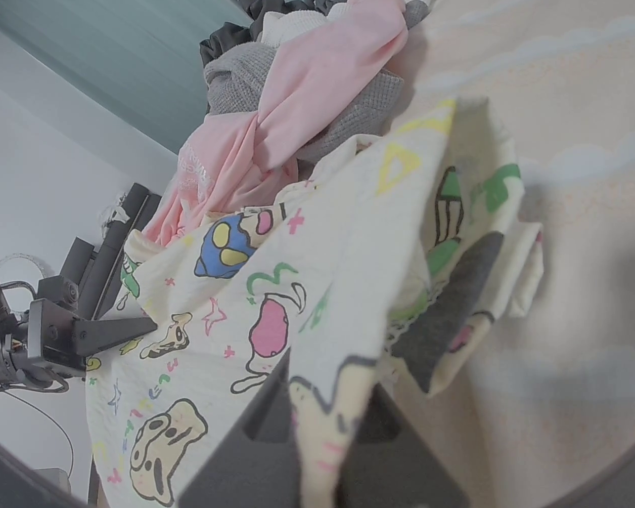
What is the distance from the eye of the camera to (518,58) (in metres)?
0.093

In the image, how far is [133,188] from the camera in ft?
5.960

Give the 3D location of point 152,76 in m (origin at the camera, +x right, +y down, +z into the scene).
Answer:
(-1.167, -1.188, 1.358)

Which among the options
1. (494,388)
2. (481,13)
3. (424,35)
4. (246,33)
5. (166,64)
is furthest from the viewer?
(166,64)

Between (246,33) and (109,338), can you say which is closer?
(109,338)

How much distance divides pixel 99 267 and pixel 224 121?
2155mm

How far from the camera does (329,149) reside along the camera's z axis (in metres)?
0.153

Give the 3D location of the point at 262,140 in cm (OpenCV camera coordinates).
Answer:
(-3.1, -6.3, 13.6)

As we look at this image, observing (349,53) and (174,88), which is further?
(174,88)

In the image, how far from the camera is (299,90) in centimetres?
12.7

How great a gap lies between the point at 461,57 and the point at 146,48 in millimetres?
1961

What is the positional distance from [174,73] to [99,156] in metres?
0.952

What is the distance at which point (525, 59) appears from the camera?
91mm

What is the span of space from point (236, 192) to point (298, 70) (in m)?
0.081

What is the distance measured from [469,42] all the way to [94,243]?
2.461 m

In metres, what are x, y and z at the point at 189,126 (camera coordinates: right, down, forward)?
(-1.041, -0.991, 1.795)

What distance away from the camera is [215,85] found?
189 mm

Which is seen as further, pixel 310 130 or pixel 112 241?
pixel 112 241

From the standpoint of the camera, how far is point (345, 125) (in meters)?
0.135

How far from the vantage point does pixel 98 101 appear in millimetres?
1550

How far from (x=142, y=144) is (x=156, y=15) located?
1168mm

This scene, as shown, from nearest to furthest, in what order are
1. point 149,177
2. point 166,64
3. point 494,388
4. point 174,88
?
point 494,388 < point 166,64 < point 174,88 < point 149,177

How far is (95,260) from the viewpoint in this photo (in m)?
1.601
